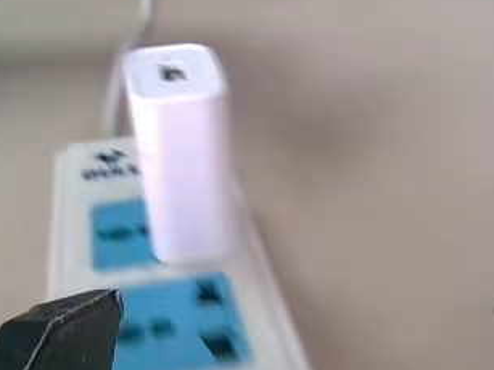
Q1. Please estimate the real-world length of the charger, taking its longest visible dimension.
(1) 6.3 cm
(2) 4.2 cm
A1. (1)

Q2. gripper aperture needed for the charger?
(1) 2.4 cm
(2) 1.2 cm
(3) 0.6 cm
(4) 4.9 cm
A2. (1)

